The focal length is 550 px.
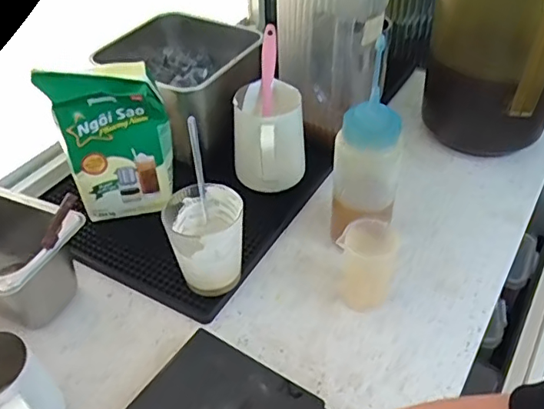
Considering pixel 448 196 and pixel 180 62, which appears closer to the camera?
pixel 448 196

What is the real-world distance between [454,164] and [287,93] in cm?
22.9

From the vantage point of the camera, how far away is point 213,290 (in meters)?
0.553

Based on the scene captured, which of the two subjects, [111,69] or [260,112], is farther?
[260,112]

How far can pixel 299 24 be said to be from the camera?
2.072 feet

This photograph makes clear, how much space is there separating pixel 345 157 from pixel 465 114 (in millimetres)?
282

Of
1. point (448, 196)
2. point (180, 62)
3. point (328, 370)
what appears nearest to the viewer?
point (328, 370)

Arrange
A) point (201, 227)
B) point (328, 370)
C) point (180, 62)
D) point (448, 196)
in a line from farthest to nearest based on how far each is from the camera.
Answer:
point (180, 62) > point (448, 196) > point (201, 227) > point (328, 370)

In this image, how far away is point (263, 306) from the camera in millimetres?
561

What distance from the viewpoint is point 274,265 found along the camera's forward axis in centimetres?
59.8

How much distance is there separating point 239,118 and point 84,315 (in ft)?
0.891

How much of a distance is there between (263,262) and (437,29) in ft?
1.101

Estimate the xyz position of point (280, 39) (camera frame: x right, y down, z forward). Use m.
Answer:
(0.011, -0.200, 0.664)

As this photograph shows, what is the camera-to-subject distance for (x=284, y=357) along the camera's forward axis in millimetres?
519

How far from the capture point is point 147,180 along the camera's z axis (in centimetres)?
62.0

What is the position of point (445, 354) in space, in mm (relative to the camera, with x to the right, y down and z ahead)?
(162, 140, 512)

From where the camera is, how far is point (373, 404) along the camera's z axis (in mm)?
478

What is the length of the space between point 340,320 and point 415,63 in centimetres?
47.0

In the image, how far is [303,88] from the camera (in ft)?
2.243

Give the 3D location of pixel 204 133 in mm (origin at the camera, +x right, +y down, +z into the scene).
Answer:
(-86, -90, 694)

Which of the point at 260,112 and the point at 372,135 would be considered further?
the point at 260,112

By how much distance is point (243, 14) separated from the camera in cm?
95.8

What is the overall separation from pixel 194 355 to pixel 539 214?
0.600 m
